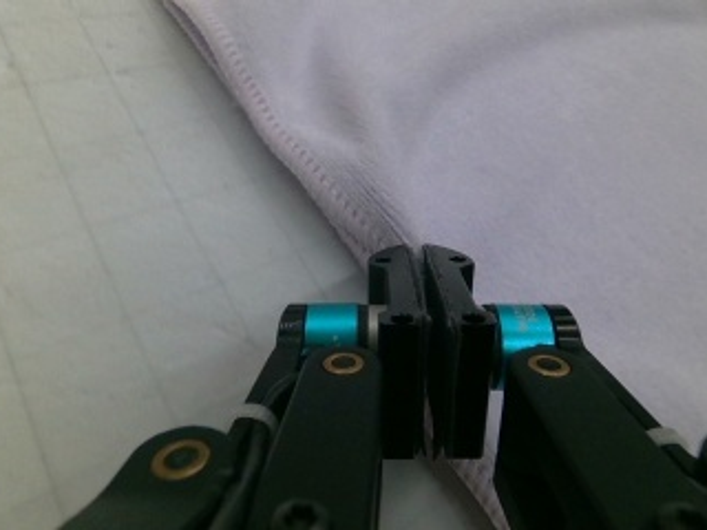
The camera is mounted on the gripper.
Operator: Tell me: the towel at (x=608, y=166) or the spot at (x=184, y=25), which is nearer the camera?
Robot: The spot at (x=184, y=25) is the nearer one.
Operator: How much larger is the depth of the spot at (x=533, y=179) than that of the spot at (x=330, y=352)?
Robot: The gap is 8.7 centimeters.
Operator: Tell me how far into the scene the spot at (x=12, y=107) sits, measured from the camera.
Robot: About 11.6 centimeters from the camera.
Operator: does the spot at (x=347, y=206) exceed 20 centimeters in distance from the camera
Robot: No
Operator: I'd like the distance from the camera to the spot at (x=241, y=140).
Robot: Its depth is about 12.9 centimeters.
